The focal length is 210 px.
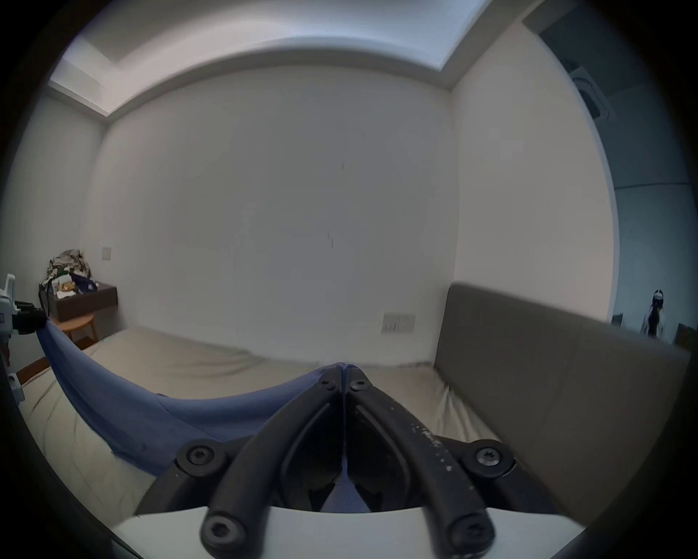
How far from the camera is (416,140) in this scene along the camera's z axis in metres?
0.941

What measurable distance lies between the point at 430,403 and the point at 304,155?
1303 mm

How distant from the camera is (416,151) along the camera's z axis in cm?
94.8

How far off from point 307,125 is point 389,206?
0.636 metres

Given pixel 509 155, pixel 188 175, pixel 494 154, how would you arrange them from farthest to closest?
pixel 188 175
pixel 494 154
pixel 509 155

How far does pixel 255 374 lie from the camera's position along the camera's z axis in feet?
2.707

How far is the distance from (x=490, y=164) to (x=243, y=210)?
1.233 m

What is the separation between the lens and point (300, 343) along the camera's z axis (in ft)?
3.337

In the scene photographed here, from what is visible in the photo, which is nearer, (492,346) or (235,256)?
(492,346)

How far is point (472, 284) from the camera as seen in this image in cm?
87.7

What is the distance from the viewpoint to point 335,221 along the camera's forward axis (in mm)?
965

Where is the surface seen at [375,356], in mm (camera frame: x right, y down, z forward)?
(140, 410, 1053)

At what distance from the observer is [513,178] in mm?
589

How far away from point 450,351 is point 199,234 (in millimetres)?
1450

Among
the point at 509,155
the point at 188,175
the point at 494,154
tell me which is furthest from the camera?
the point at 188,175

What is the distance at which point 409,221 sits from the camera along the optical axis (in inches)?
38.81

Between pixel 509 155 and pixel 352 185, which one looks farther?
pixel 352 185

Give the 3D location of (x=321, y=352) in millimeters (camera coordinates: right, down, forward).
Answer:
(-145, 378, 1031)

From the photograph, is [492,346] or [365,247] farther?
[365,247]

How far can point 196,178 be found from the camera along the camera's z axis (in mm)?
876

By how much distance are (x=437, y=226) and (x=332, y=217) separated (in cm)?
54.8

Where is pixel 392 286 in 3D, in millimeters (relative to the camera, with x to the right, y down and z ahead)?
(213, 33, 1015)

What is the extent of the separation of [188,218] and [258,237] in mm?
482
